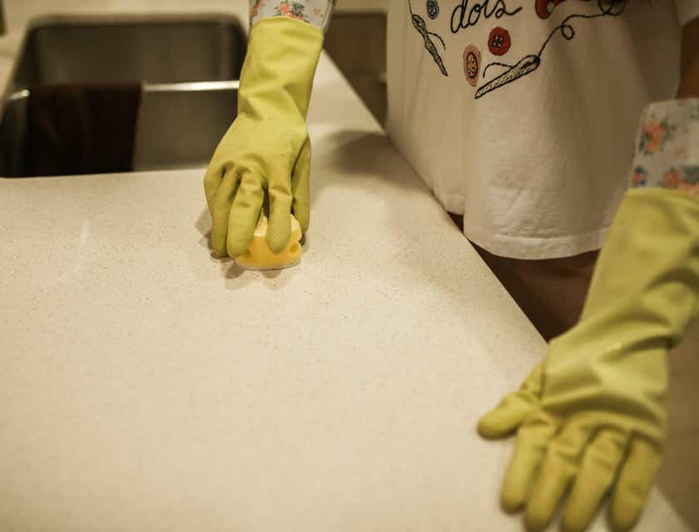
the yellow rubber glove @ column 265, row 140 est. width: 9 centimeters
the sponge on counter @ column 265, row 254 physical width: 7 centimeters
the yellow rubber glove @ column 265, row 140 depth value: 109 centimeters
